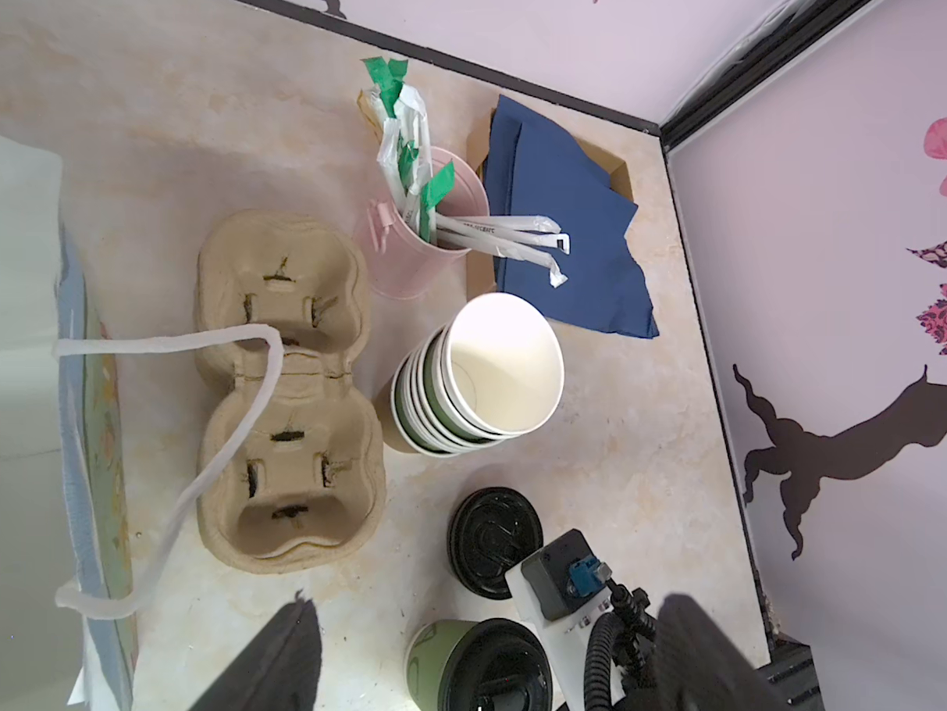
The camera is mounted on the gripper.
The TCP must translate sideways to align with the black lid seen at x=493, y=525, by 1.3 cm right.
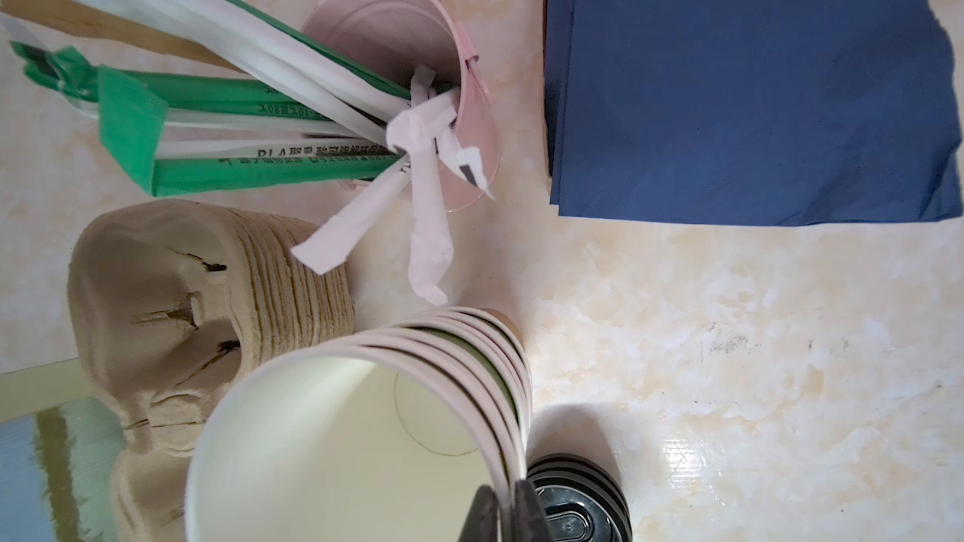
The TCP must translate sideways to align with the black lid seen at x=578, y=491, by 5.0 cm right.
